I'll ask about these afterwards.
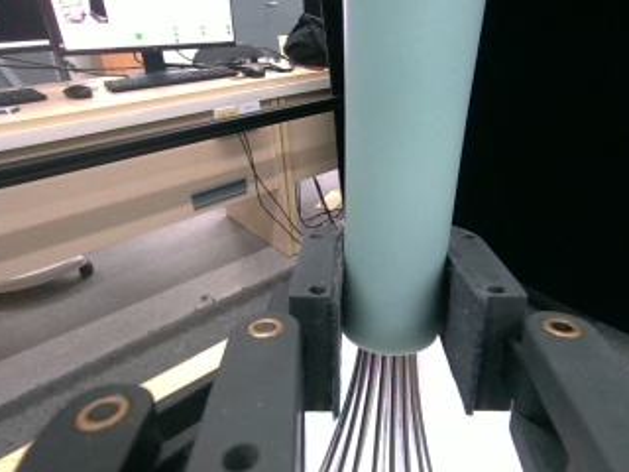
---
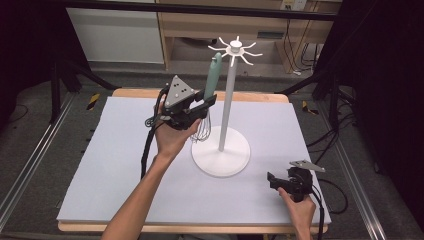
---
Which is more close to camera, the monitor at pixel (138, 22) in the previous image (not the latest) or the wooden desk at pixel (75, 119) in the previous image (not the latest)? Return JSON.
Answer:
{"result": "wooden desk"}
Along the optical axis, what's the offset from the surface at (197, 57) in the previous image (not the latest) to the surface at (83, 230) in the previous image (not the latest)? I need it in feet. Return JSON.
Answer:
{"result_ft": -1.3}
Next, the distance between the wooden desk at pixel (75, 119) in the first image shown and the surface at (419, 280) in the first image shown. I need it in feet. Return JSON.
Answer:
{"result_ft": 4.2}
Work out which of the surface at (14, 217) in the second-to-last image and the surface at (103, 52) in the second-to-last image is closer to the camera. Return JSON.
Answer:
{"result": "surface at (14, 217) in the second-to-last image"}
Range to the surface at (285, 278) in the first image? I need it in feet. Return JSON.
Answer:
{"result_ft": 5.5}
